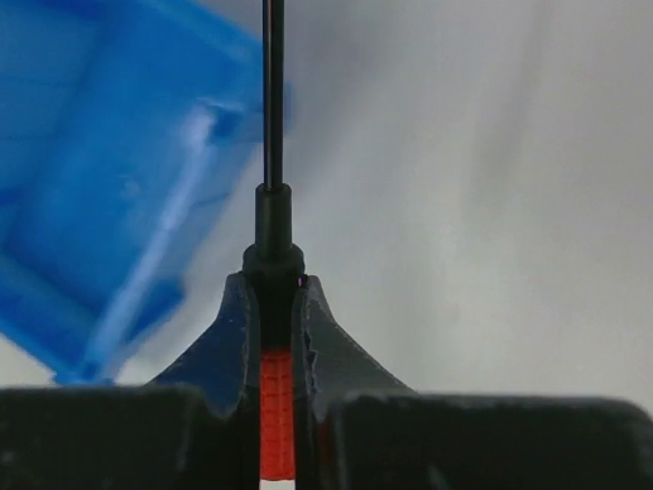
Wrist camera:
Check which of the spot at pixel [586, 118] and the bin at [44, 161] is farther from the camera.
the bin at [44, 161]
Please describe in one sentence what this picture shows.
A dark two-fingered gripper holds a tool with a black shaft and a red and black handle above a pale surface, with a blurry blue plastic container at the upper left.
